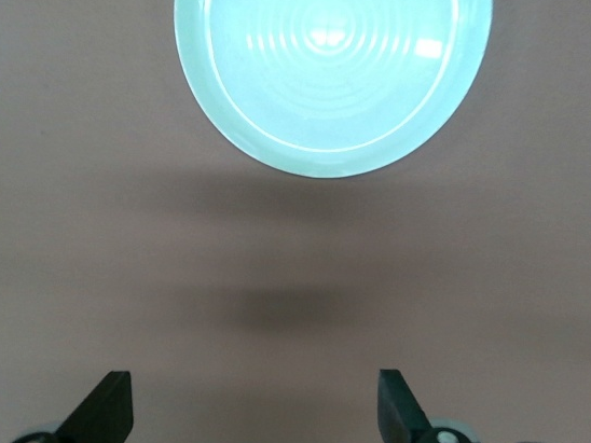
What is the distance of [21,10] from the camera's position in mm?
264

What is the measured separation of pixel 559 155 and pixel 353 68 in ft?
0.477

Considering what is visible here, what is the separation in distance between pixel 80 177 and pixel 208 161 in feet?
0.309

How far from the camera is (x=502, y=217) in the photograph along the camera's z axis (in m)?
0.286

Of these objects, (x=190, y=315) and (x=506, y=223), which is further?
(x=190, y=315)

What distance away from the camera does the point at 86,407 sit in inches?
4.76

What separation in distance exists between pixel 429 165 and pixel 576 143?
0.093m

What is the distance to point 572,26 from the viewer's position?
0.839 feet

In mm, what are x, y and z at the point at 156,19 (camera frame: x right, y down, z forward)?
(-89, -129, 264)

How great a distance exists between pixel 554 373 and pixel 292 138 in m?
0.259

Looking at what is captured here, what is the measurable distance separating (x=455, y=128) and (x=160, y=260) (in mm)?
224

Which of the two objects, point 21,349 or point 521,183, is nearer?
point 521,183

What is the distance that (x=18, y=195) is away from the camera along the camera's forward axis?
296 mm

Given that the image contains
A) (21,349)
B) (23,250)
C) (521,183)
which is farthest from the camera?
(21,349)

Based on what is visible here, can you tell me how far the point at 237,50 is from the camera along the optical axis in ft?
0.871

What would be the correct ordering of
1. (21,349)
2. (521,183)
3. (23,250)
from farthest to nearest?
(21,349)
(23,250)
(521,183)

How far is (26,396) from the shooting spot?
34.0 centimetres

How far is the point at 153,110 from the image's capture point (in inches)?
10.94

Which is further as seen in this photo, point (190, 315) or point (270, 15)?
point (190, 315)

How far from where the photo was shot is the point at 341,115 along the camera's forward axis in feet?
0.896

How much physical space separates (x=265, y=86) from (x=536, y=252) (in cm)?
21.6

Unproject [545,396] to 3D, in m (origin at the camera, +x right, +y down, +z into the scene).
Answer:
(0.188, 0.132, 0.319)

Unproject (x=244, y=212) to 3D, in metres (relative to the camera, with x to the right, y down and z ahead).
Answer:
(-0.036, -0.006, 0.293)
